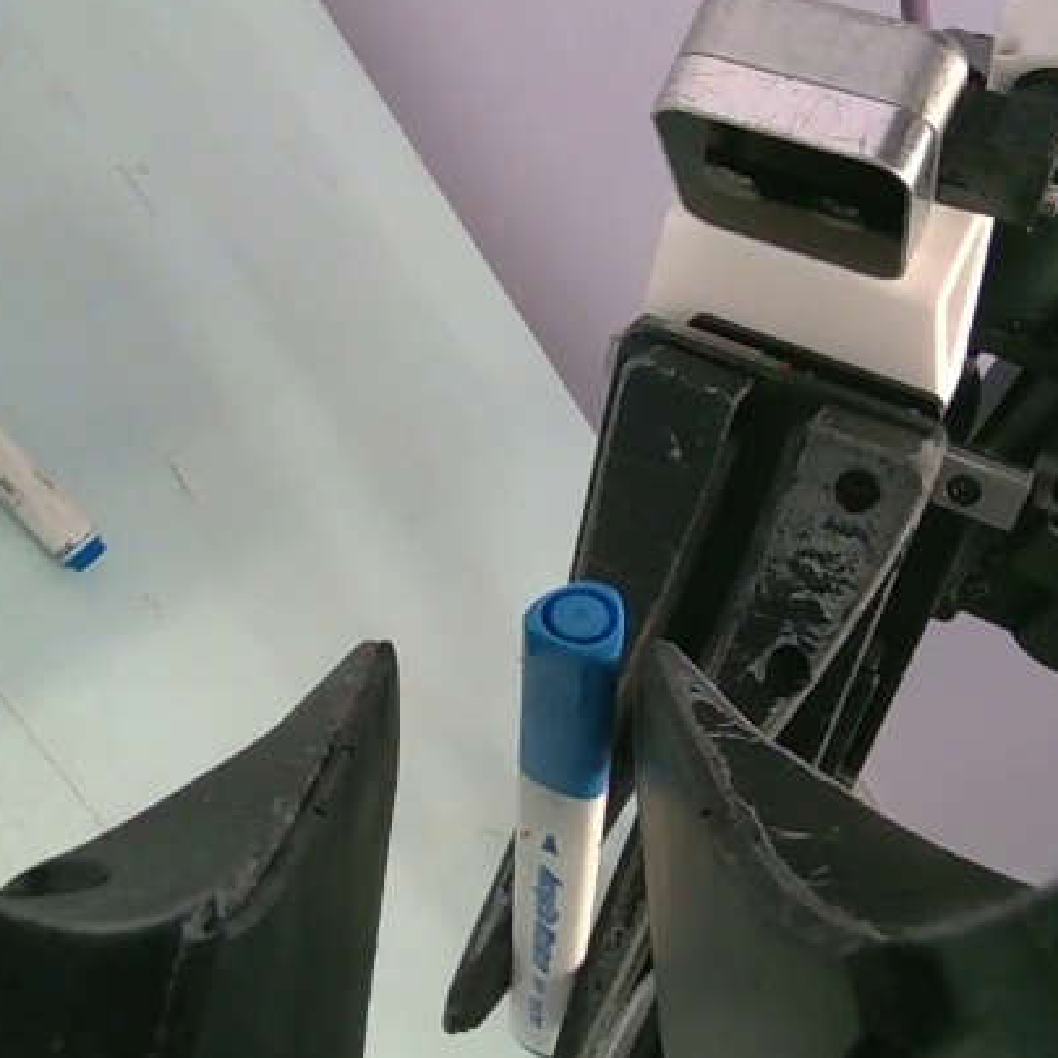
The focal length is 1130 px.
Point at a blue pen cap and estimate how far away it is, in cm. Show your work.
Location: (576, 620)
Edges: (524, 688), (615, 691)
Apparent size = sqrt((615 - 524)^2 + (691 - 688)^2) = 91 px
Real size: about 1.1 cm
Distance = focal length * real size / apparent size = 1130 * 1.1 / 91 = 13.7 cm
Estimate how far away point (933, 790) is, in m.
0.75
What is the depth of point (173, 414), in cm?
43.5
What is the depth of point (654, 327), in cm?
20.5
